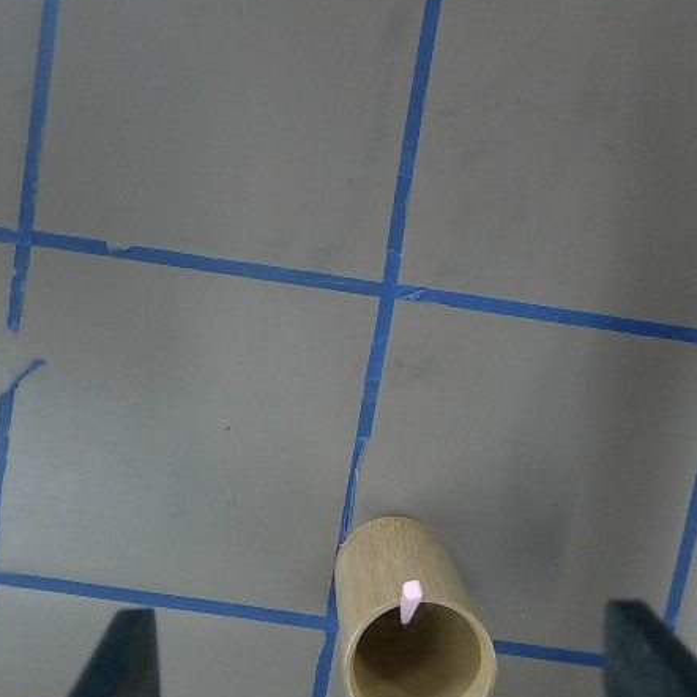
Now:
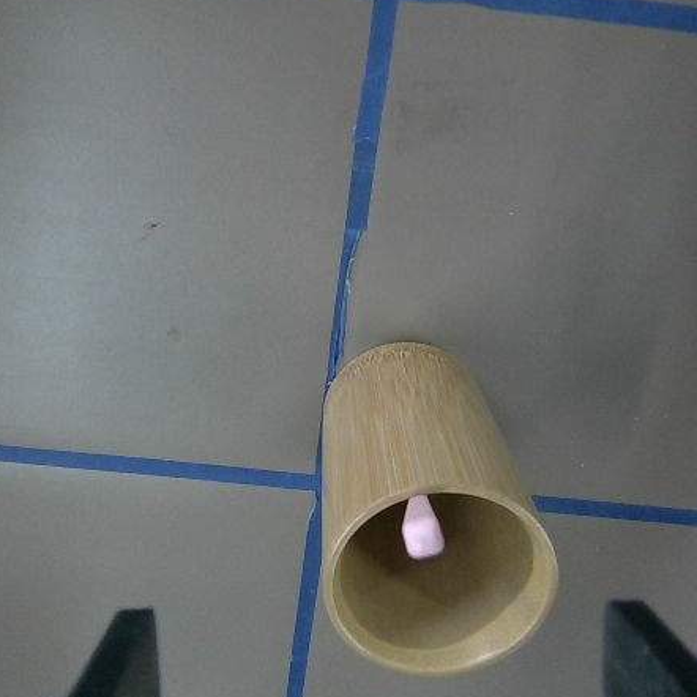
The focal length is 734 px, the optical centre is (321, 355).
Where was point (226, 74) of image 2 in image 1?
[285, 336]
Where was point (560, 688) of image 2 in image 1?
out of view
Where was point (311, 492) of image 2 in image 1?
[322, 631]
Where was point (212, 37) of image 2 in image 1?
[278, 314]
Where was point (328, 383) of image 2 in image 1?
[340, 545]
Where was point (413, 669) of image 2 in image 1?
out of view
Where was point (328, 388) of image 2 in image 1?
[340, 548]
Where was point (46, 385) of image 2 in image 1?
[136, 538]
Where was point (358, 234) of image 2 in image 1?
[365, 440]
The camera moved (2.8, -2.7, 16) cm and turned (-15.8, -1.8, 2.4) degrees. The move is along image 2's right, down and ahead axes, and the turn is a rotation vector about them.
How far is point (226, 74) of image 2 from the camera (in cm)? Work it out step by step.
Match in image 1: (285, 336)
Lens distortion: small
With the camera's turn undone = (285, 336) rotated by (15.8, 1.8, -2.4) degrees = (302, 128)
Shift in x = 302 - 226 = 76 px
Pixels from centre = 302 - 321 = -19 px
Depth = (focal length × move right - pixels from centre × move ahead) / shift = (734 × 2.8 - (-19) × 16) / 76 = (2055.2 - (-304)) / 76 = 2359.2 / 76 = 31.0 cm
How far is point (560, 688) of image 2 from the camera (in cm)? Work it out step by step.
Match in image 1: out of view, so can't triangulate
Depth ≈ 43.9 cm
